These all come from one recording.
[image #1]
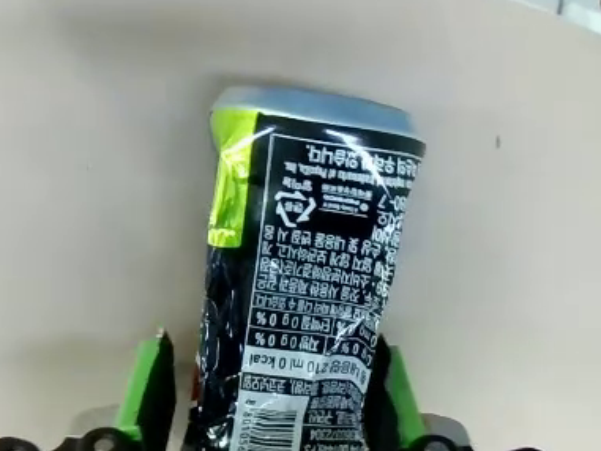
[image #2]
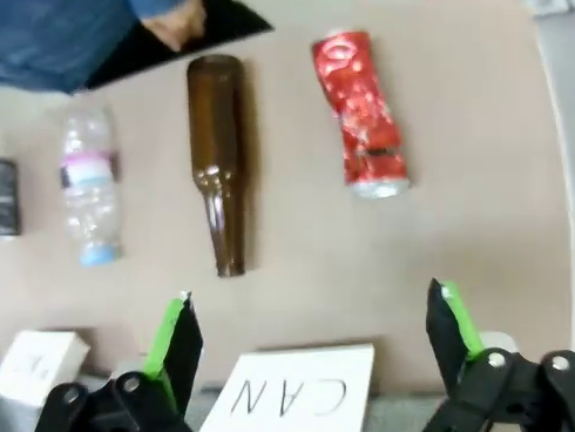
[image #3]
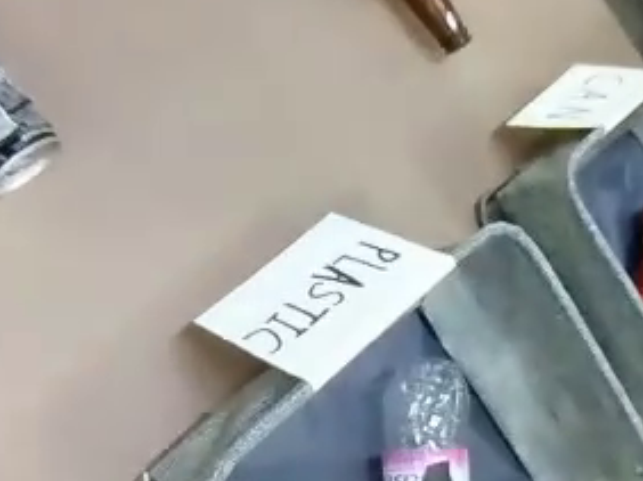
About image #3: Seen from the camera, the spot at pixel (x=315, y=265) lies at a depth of 49.2 centimeters.
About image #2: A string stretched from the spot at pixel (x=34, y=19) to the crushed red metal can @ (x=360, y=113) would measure 40.2 centimeters.
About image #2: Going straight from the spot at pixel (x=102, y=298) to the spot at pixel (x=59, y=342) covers 7.6 centimeters.
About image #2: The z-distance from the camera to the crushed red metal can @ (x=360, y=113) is 31.4 centimeters.
